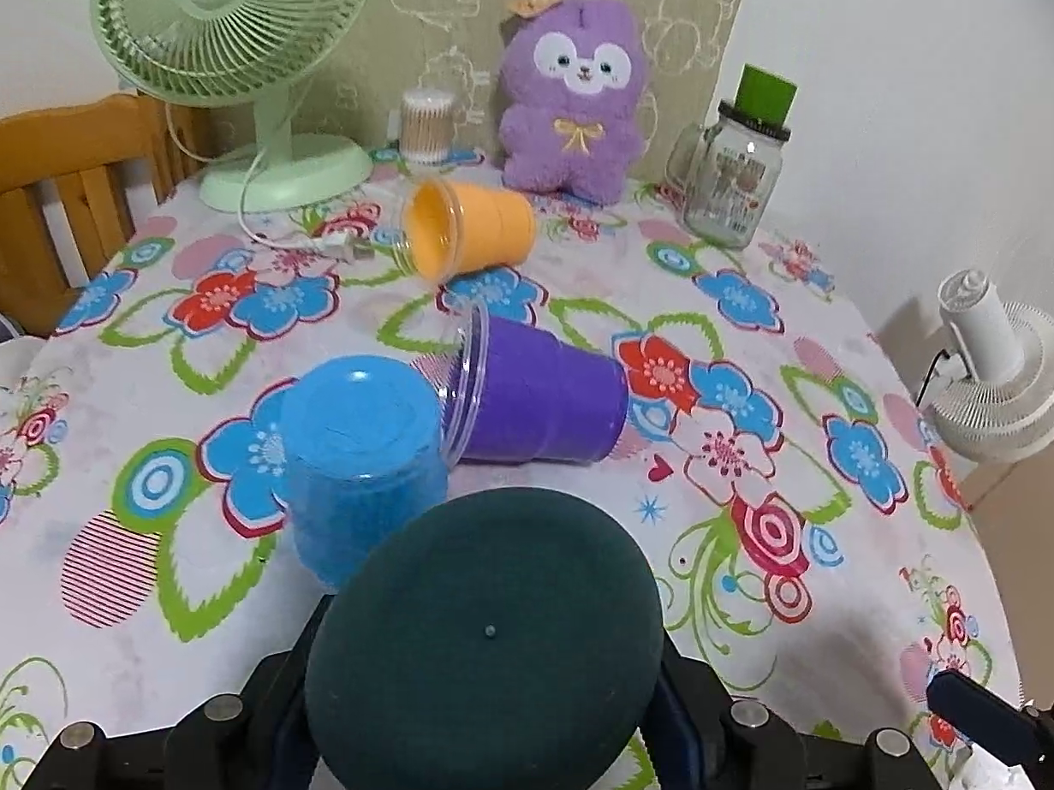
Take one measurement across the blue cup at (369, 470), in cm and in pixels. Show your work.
Real size ≈ 5.4 cm
Opposite edges: (282, 480), (445, 463)
Size in the image = sqrt((445 - 282)^2 + (480 - 463)^2) = 164 px
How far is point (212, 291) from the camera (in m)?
0.32
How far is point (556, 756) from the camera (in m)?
0.06
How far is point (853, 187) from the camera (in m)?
0.49
